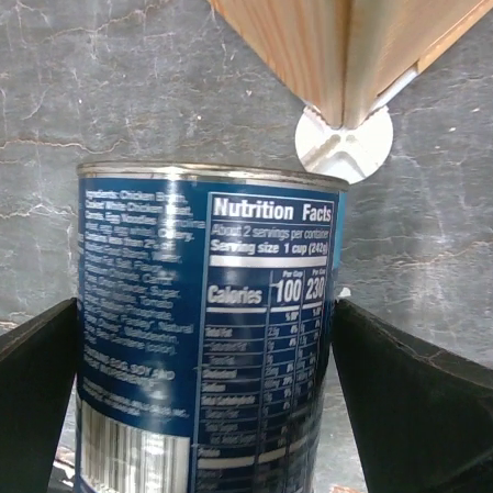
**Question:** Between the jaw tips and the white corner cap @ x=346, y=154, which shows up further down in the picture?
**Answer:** The jaw tips are further down in the picture.

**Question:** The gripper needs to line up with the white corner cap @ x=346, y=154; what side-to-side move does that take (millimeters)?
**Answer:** Roughly 50 millimeters to the right for the white corner cap @ x=346, y=154.

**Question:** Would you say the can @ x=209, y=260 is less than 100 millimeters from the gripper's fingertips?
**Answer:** yes

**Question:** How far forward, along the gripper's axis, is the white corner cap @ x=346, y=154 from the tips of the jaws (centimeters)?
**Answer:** Estimated 4.5 centimeters.

